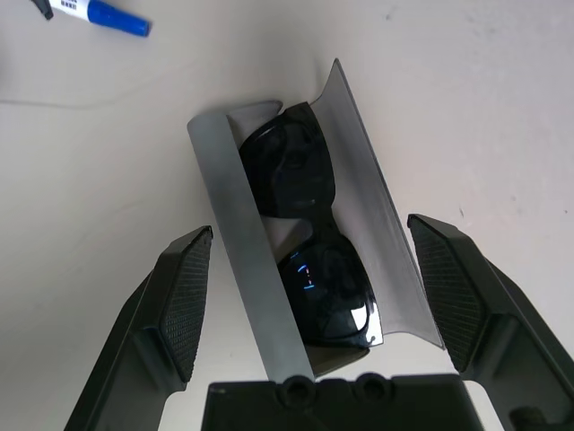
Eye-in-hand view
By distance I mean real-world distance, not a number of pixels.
Measure point (407,188) to point (20,81), straight line.

Around 24.1 cm.

Which is nearest the camera out of point (499,74) and point (184,118)?

Pretty sure it's point (184,118).

Which would the camera see as farther away: point (252,344) or point (445,74)?

I'd go with point (445,74).

Range to point (192,16)?

22.2 cm.

Is point (407,188) at less than 11 cm from the camera?

no

